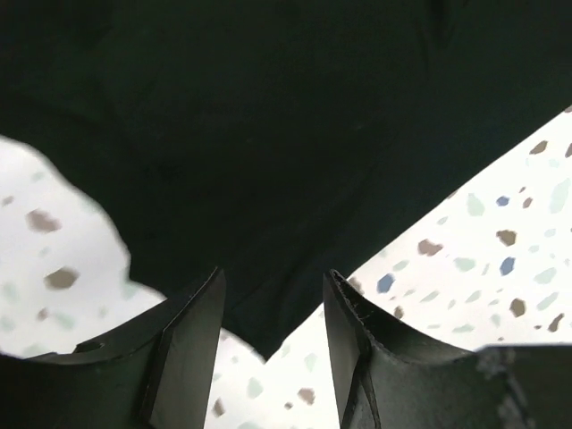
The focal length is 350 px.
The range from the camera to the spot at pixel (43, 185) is 0.197 m.
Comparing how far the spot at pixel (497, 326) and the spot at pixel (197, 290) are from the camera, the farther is the spot at pixel (497, 326).
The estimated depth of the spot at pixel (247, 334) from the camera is 0.253 m.
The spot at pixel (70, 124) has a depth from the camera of 0.184 m.
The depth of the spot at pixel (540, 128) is 0.229 m.
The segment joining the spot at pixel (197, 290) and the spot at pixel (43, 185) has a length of 0.145 m.
